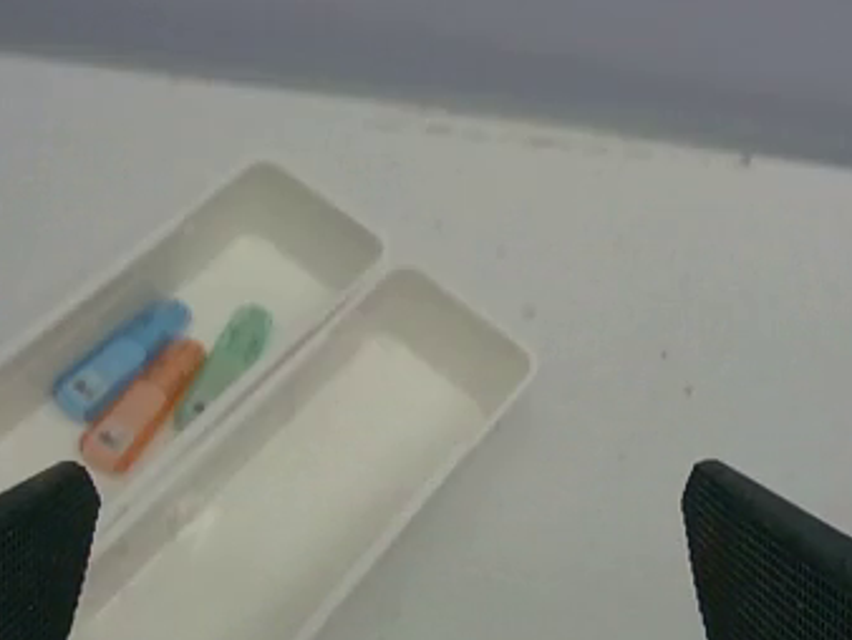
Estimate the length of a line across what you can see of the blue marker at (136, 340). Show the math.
Real size: about 8.6 cm
Edges: (61, 409), (181, 301)
Size in the image = sqrt((181 - 61)^2 + (409 - 301)^2) = 161 px
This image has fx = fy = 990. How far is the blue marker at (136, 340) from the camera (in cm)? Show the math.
Distance = focal length * real size / size in the image = 990 * 8.6 / 161 = 52.9 cm
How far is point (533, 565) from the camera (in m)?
0.52
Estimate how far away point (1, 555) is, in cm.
11.9
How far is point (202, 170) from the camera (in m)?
0.60
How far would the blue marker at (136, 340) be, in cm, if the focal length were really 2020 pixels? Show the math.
Distance = focal length * real size / size in the image = 2020 * 8.6 / 161 = 107.9 cm
